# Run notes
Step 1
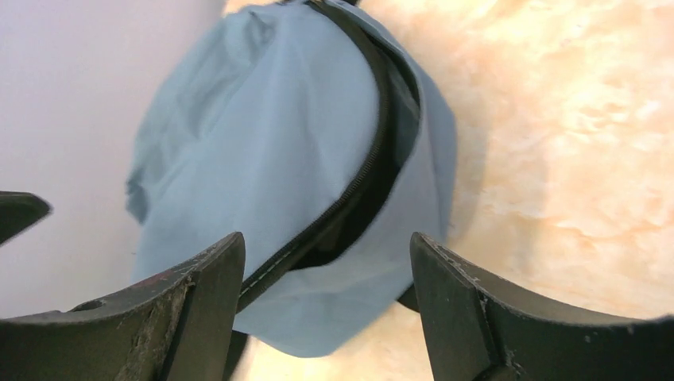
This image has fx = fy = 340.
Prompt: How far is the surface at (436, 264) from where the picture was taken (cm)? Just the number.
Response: 11

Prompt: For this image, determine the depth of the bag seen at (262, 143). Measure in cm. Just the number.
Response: 25

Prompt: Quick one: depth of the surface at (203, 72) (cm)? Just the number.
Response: 32

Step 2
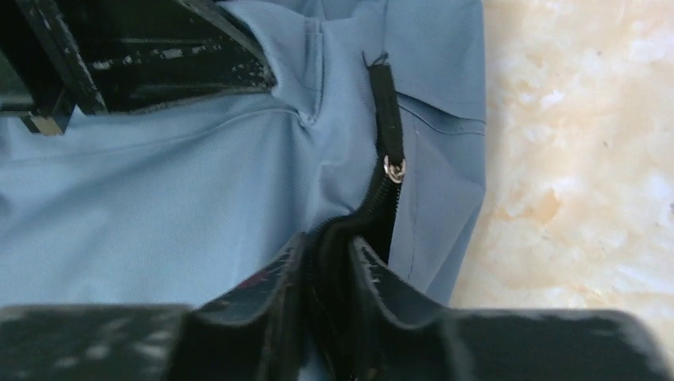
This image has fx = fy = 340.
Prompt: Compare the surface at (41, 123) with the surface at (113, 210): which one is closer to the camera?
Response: surface at (41, 123)

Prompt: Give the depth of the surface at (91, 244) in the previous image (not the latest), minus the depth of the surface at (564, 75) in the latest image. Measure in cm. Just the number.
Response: 40

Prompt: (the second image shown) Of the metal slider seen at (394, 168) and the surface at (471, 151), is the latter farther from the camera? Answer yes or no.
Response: Yes

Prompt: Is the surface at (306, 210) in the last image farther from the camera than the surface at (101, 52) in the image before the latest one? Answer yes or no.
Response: No

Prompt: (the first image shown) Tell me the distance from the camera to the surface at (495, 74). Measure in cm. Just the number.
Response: 28

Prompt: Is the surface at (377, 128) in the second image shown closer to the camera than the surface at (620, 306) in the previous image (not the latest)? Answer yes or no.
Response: Yes

